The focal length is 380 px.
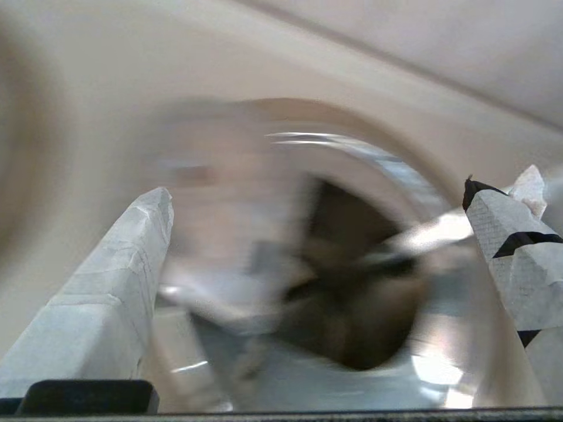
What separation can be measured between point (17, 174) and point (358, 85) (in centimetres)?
27.7

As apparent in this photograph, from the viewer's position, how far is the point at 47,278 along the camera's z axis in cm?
21.0

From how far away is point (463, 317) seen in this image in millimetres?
288

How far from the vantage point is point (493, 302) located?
30.5cm

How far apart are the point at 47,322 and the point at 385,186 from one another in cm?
27.9

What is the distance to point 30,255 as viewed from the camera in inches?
8.35

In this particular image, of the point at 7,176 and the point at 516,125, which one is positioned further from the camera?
the point at 516,125

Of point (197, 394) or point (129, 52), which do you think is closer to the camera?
point (197, 394)

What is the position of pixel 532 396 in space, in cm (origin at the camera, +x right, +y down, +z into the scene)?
(19.6, 14.5, 28.5)

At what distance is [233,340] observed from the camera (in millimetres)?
225

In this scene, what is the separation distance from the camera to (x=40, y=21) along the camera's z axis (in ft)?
0.88

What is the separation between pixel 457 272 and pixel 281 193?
0.16 metres

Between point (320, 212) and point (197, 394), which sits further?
point (320, 212)

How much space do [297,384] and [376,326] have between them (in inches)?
2.78

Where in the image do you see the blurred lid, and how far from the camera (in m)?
(242,234), 0.255 m

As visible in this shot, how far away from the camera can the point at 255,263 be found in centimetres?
25.0

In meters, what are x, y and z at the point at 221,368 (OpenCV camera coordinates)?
(-0.034, 0.091, 0.216)

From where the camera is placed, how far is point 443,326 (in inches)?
10.96

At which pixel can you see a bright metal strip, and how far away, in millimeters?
[436,228], 314 millimeters
